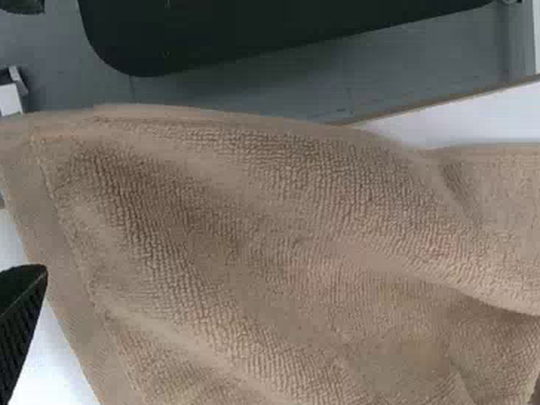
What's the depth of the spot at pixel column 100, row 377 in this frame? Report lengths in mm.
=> I'd estimate 254 mm.
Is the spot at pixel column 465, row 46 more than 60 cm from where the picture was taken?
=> Yes.
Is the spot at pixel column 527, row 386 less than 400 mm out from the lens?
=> Yes.
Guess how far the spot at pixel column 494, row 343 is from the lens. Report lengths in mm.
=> Looks like 307 mm.
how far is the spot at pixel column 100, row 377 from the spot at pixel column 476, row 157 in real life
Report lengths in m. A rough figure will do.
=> Approximately 0.20 m.
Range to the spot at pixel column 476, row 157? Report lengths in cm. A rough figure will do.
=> Somewhere near 29 cm.
